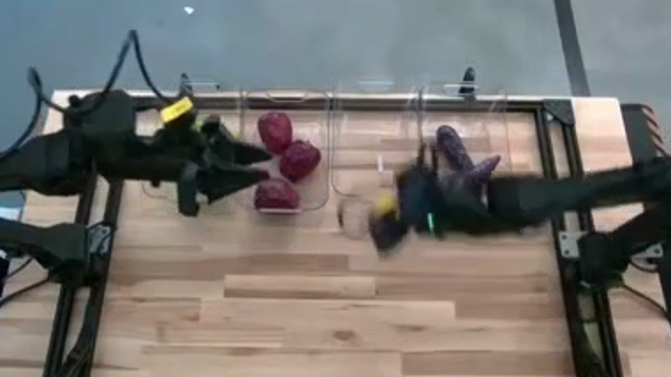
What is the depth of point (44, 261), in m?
0.897
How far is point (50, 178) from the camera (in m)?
0.662
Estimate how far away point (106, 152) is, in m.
0.632
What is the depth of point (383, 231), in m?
0.808
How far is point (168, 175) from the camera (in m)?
0.680
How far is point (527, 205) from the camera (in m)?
0.705
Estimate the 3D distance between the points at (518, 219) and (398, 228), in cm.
18.1
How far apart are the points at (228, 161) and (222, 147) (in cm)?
2.1
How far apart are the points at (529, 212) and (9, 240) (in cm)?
73.7
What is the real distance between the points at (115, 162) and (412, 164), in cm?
40.9
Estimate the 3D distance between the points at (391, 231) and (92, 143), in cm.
42.3
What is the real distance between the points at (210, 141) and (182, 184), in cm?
13.3
